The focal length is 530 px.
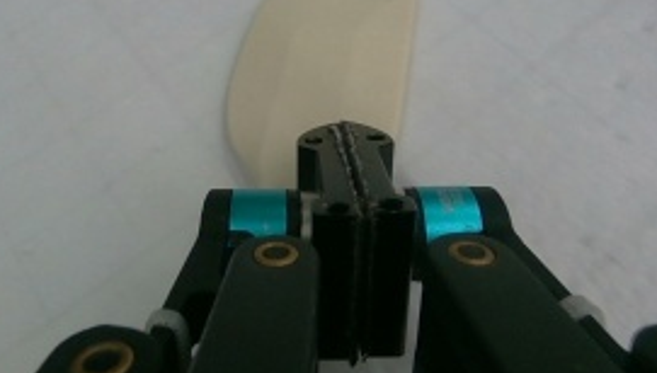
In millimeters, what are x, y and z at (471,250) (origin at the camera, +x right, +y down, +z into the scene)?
(19, 8, 73)

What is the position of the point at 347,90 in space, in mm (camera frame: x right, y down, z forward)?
(4, -23, 125)

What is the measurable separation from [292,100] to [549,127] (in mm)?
58

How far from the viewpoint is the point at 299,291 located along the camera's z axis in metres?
0.063

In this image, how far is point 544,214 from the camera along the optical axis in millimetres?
111

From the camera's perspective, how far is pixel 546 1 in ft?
0.440

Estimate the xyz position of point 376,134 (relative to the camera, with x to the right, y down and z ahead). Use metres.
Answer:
(0.009, -0.009, 0.096)

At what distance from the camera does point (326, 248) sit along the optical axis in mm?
77

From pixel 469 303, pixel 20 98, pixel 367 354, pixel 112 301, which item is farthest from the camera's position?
pixel 20 98

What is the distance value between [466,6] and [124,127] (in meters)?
0.091

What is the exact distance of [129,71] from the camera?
5.11 inches

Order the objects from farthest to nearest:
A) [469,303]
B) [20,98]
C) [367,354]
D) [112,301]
[20,98]
[112,301]
[367,354]
[469,303]

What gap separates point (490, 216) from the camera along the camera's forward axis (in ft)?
0.271

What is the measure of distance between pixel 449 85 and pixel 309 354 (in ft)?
0.286

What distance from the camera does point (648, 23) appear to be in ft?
0.429

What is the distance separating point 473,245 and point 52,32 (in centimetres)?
12.4

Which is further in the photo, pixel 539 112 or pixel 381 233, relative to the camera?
pixel 539 112

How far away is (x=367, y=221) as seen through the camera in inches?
3.04

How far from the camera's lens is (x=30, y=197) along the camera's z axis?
11.6 cm

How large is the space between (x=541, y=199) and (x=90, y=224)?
3.79 inches

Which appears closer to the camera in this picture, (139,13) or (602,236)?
(602,236)
